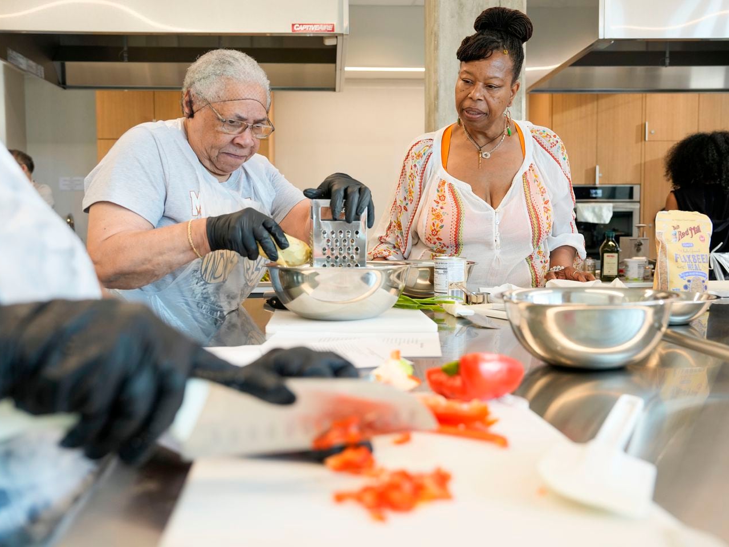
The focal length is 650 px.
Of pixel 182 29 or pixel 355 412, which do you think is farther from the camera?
pixel 182 29

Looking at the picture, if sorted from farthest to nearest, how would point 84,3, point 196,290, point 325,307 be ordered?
point 84,3 → point 196,290 → point 325,307

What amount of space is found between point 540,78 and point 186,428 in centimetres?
333

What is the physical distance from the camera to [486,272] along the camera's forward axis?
2.20 m

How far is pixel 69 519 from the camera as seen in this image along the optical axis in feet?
1.53

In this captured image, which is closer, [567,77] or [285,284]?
[285,284]

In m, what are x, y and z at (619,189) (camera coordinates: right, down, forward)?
(2.20, -0.72, 5.56)

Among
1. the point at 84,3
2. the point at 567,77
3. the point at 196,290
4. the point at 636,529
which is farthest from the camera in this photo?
the point at 567,77

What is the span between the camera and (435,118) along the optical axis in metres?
3.04

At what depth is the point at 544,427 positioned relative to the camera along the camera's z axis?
2.13 ft

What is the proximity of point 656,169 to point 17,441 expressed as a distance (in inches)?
236

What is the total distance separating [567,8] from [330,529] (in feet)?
10.0

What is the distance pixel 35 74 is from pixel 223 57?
5.58 feet

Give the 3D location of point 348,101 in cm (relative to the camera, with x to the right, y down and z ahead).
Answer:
(-15, -166, 626)

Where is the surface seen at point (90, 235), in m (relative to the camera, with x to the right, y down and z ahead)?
(-0.65, -0.09, 1.55)

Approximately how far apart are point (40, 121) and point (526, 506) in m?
6.90

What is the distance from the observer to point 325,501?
1.60ft

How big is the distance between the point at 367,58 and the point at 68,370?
5.88m

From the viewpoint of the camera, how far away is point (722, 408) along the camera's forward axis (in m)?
0.75

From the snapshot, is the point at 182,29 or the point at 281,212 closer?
the point at 281,212

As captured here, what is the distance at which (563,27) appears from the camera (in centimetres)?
312

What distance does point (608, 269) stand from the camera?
3.10m

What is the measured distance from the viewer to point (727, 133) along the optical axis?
4.28 metres
